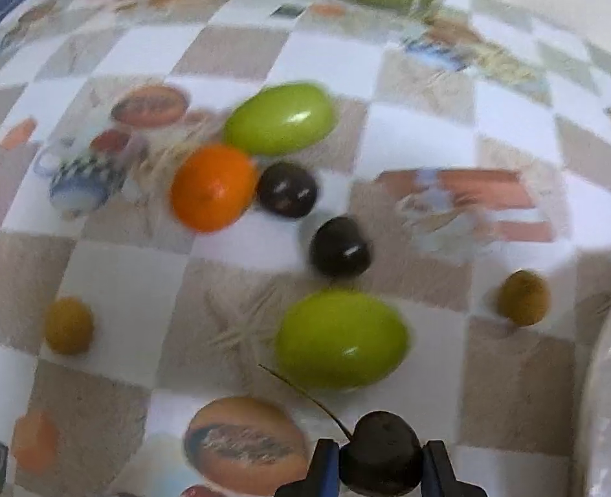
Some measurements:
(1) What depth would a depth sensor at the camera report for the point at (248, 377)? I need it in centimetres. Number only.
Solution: 15.6
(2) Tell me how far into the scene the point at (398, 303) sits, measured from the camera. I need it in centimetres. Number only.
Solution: 17.3
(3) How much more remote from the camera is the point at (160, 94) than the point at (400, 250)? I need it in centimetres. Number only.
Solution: 4.3
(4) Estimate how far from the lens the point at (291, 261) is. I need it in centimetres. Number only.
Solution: 18.0
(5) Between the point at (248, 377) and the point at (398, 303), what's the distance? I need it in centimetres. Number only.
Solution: 7.3
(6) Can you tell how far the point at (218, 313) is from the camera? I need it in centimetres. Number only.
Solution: 16.8
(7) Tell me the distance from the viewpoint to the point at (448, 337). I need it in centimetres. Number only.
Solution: 16.7
